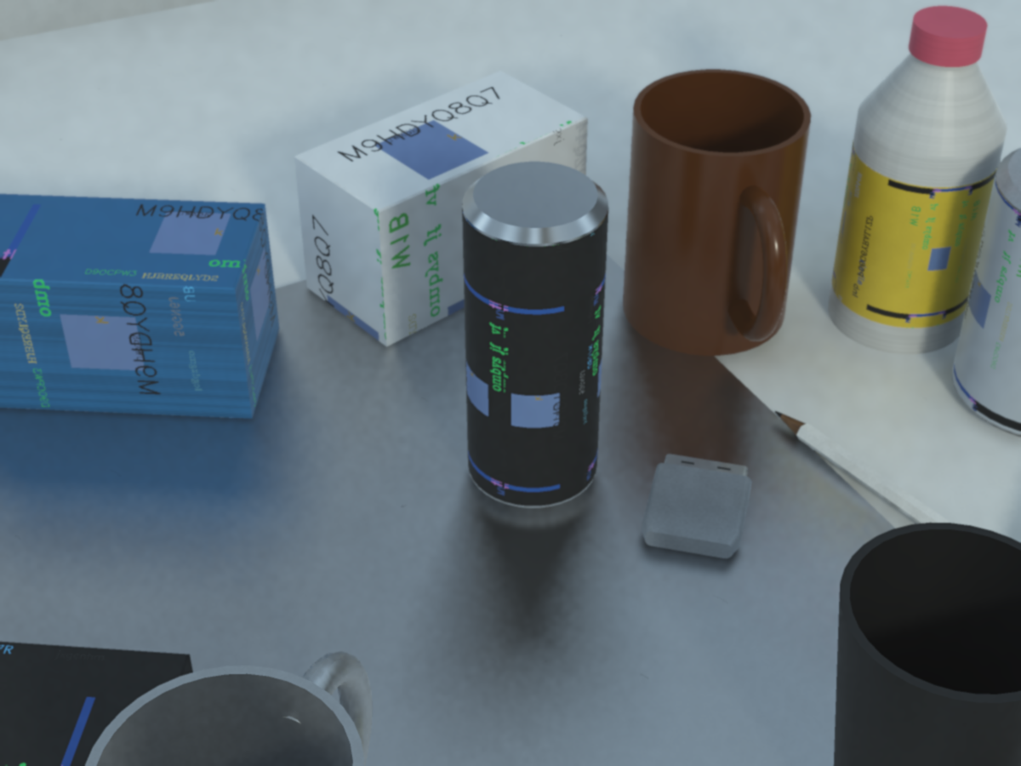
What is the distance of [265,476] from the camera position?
0.653 meters

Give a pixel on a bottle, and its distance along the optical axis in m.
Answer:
(918, 191), 0.668 m

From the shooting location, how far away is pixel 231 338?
0.654 metres

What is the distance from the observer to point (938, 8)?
66.2cm

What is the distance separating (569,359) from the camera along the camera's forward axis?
0.589 m

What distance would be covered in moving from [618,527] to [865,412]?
0.134m

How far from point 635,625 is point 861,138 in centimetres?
23.8

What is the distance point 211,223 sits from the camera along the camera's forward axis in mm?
675

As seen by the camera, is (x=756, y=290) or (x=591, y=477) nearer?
(x=591, y=477)

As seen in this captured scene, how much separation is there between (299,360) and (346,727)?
309mm

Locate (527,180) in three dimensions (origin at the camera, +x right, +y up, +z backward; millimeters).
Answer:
(6, 74, -578)

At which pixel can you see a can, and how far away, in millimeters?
(533,330), 577 millimeters

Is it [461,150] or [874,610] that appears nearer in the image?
[874,610]

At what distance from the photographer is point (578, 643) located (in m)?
0.582

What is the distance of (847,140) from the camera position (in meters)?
0.871

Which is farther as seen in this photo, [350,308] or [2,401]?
[350,308]

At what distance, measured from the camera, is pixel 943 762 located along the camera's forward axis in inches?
17.81

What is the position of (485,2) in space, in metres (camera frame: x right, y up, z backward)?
(-0.016, 0.241, -1.005)

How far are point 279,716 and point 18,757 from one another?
0.110m
